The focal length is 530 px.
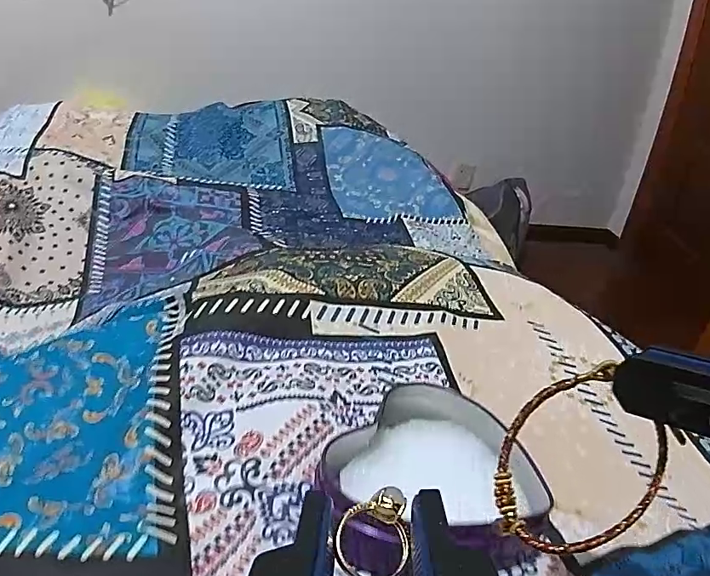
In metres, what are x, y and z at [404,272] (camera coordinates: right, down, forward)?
(0.039, -0.012, 0.408)

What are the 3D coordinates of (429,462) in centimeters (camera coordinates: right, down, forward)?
(3.3, 7.8, 22.4)

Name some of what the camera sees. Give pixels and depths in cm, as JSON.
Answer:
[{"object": "patchwork quilt", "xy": [35, 423], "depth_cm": 23.8}]

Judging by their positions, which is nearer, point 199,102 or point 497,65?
point 199,102

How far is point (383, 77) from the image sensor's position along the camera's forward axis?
1542mm

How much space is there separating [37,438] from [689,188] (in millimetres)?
2098

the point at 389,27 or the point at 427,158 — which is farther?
the point at 427,158

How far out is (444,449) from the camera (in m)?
0.232

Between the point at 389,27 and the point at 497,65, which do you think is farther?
the point at 497,65

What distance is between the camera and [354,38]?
1.444 meters

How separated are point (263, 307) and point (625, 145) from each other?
2.127 meters

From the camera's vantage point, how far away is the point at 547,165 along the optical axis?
1919 millimetres

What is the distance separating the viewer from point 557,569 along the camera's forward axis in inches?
7.61

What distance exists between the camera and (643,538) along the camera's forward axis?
213 millimetres

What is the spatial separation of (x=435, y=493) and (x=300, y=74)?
1519mm

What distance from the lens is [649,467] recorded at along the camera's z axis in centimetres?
27.6

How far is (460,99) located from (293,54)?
58.0cm

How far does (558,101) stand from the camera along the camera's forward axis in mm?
1766
